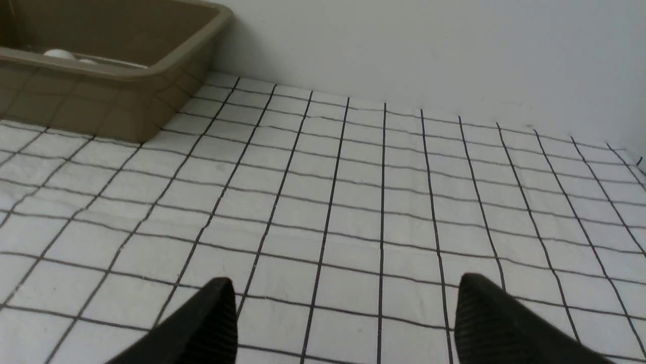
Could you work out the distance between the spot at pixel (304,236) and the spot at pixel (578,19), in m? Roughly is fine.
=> approx. 0.43 meters
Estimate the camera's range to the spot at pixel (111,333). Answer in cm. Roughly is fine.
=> approx. 29 centimeters
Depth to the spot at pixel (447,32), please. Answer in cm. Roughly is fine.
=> approx. 57 centimeters
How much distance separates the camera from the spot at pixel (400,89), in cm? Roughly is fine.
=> approx. 63 centimeters
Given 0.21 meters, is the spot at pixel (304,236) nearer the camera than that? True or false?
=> false
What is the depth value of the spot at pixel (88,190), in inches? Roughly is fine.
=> approx. 16 inches
